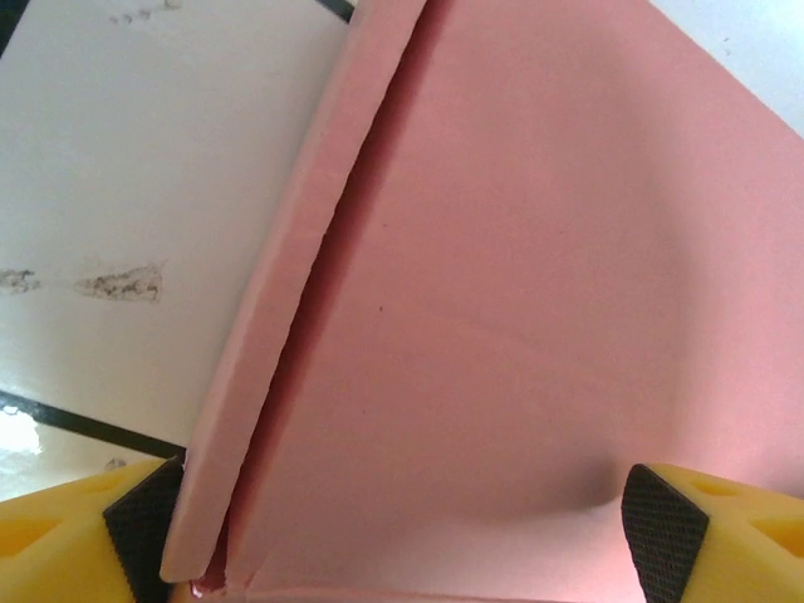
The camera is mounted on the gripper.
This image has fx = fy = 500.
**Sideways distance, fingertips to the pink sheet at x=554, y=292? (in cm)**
right by 3.2cm

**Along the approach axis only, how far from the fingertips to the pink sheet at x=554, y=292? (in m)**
0.028m

